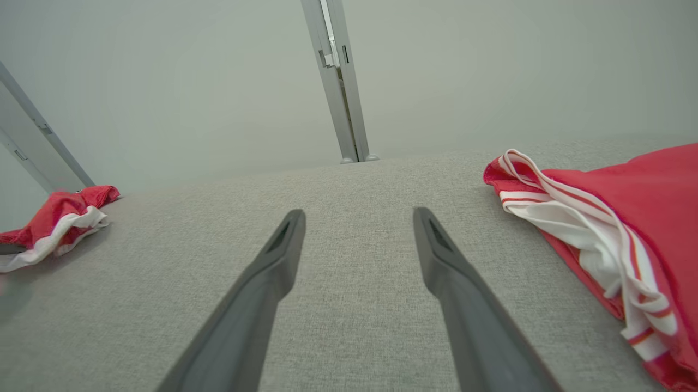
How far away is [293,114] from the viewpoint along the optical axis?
2.255 ft

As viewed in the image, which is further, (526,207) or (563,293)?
(526,207)

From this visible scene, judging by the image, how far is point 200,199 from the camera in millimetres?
403

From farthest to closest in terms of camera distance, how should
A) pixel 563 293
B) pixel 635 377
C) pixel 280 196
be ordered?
pixel 280 196 → pixel 563 293 → pixel 635 377

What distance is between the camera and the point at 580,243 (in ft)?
0.574

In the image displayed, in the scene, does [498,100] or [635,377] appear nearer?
[635,377]

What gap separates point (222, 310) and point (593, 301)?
21.3 centimetres

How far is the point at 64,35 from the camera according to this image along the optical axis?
2.192 feet

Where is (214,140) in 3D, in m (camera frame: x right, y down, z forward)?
(-0.392, -0.157, 0.778)

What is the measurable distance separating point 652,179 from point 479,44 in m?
0.439

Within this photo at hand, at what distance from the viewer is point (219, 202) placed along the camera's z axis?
0.377 m

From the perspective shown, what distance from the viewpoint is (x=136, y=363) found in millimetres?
195

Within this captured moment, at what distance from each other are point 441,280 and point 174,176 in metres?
1.016

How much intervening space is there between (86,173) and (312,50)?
39.48 inches

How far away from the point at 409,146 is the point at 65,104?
1.063 metres

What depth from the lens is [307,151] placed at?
2.436 feet

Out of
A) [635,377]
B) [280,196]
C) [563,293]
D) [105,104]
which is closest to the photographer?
[635,377]

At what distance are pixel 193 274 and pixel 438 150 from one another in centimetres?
58.5

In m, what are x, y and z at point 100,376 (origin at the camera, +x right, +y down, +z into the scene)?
(-0.189, 0.138, 0.192)

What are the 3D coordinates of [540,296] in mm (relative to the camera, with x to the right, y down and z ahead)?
(125, 67, 174)

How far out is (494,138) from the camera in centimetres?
62.7

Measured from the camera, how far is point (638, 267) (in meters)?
0.139

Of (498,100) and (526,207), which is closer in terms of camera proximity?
(526,207)
